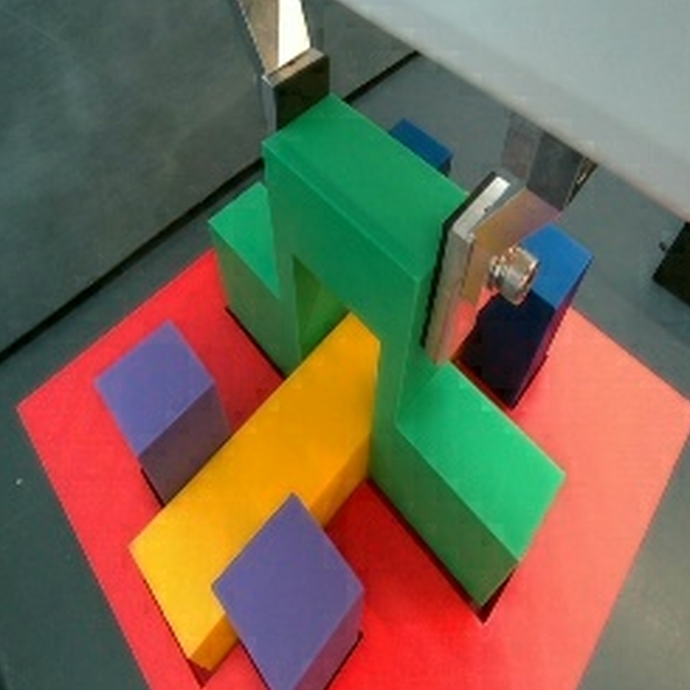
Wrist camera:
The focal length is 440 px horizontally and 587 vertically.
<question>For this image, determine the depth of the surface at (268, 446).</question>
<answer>16.6cm</answer>
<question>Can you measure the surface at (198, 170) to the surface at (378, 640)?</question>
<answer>28.7cm</answer>
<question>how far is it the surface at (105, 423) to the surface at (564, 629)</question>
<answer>20.4cm</answer>
